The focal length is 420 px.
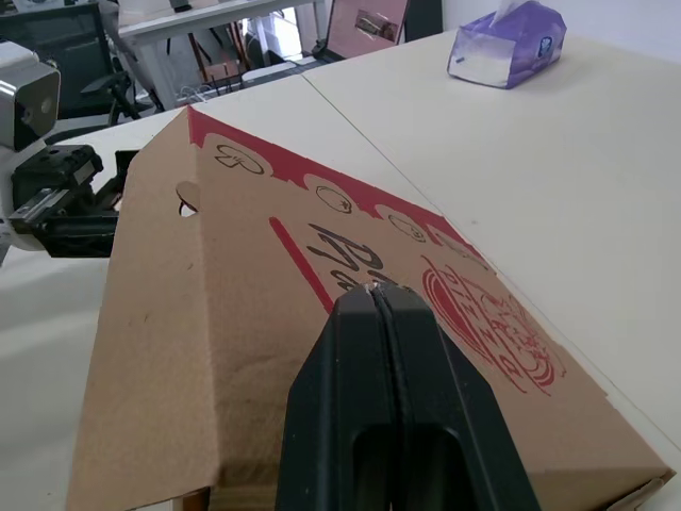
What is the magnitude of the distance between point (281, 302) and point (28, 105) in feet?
0.733

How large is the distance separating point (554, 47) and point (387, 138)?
0.252m

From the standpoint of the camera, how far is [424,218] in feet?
0.900

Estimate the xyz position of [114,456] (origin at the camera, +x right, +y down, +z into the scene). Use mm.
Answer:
(-47, 40, 83)

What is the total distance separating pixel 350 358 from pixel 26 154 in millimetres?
274

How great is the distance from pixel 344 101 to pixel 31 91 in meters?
0.397

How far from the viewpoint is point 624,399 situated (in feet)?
0.702

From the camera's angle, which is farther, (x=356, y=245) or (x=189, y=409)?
(x=356, y=245)

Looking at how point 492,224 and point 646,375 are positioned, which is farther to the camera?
point 492,224

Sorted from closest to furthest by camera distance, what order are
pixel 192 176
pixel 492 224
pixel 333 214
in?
pixel 192 176
pixel 333 214
pixel 492 224

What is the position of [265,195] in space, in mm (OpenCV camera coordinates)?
(-30, -24, 159)

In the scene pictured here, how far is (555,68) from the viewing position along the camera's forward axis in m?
0.529

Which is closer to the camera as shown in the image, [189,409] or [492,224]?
[189,409]

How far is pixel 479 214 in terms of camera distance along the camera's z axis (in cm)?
34.4

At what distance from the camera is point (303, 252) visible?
0.136m

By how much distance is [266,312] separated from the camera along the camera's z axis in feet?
0.328

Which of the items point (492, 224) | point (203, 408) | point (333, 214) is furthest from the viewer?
point (492, 224)

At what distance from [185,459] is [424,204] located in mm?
320

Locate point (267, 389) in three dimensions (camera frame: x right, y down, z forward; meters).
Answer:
(-0.015, 0.026, 0.082)

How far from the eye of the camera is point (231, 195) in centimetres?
14.4

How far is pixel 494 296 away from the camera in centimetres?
22.4

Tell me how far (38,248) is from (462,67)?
1.645 feet

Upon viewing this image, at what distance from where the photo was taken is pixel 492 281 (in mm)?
249
